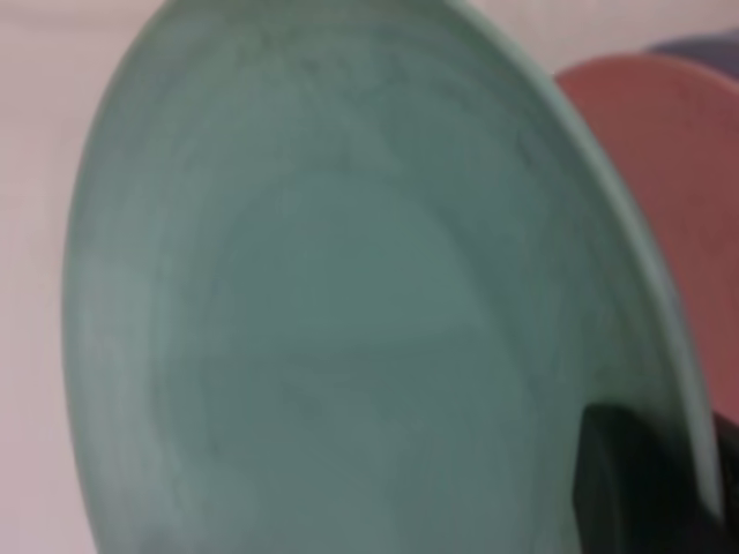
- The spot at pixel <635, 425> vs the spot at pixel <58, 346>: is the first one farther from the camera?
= nope
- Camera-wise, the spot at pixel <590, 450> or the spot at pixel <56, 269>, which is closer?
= spot at pixel <590, 450>
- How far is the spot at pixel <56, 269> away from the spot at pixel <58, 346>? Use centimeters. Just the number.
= 4
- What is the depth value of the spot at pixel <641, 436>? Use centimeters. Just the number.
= 11
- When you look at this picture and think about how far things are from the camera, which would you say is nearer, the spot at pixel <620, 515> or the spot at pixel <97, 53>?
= spot at pixel <620, 515>
